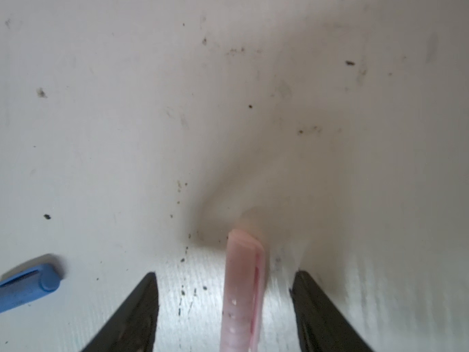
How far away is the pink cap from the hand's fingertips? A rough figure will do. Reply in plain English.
0.02 metres away.
